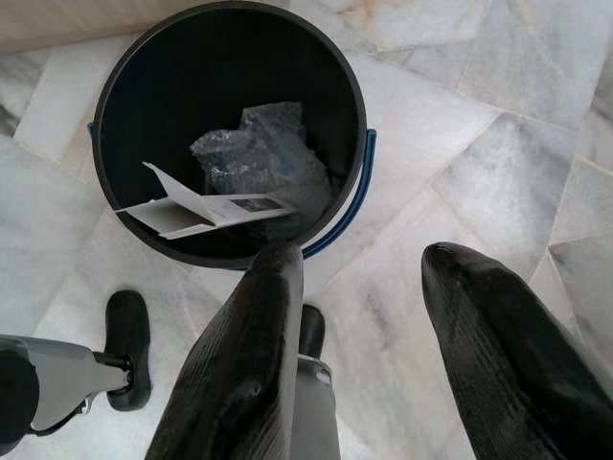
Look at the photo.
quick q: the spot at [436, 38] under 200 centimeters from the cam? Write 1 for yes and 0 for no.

1

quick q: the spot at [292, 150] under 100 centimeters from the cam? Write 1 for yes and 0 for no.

1

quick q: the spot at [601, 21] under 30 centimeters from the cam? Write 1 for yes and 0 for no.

0

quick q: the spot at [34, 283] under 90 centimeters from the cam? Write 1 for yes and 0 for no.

1

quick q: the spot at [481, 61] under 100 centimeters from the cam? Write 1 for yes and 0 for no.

1

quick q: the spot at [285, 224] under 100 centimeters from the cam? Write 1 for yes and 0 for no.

1

